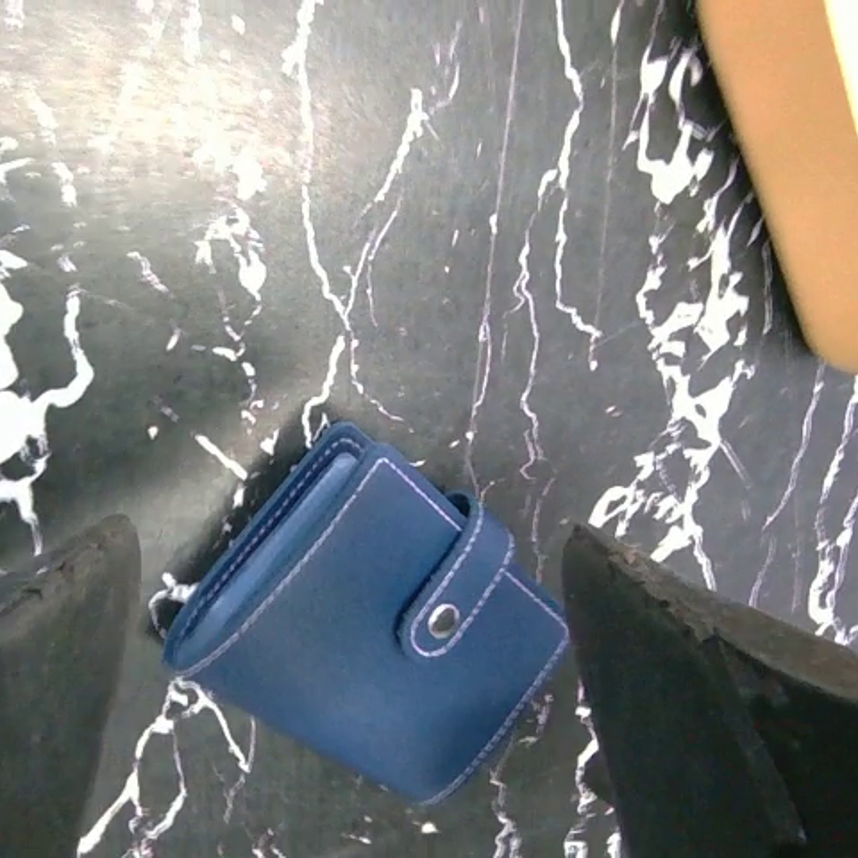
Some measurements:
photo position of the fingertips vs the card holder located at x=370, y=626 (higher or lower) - higher
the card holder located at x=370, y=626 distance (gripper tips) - 5.9 centimeters
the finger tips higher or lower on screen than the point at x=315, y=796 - higher
